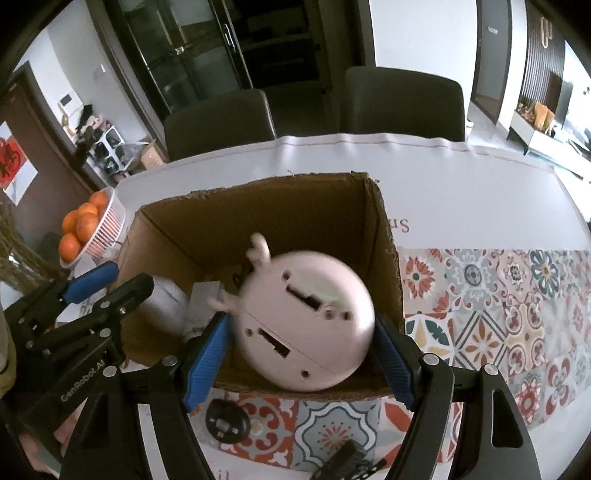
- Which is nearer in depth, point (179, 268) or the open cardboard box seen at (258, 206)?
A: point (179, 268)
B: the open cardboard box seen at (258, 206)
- B
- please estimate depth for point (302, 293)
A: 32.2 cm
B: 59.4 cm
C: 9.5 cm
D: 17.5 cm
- C
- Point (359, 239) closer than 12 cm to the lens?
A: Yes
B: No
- B
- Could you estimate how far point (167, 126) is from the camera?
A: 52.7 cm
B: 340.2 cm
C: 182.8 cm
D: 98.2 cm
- A
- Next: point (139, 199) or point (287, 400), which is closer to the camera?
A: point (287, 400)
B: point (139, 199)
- A
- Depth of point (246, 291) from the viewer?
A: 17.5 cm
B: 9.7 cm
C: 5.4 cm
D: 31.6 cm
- B
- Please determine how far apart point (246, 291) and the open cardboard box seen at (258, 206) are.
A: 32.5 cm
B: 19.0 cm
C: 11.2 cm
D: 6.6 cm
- C
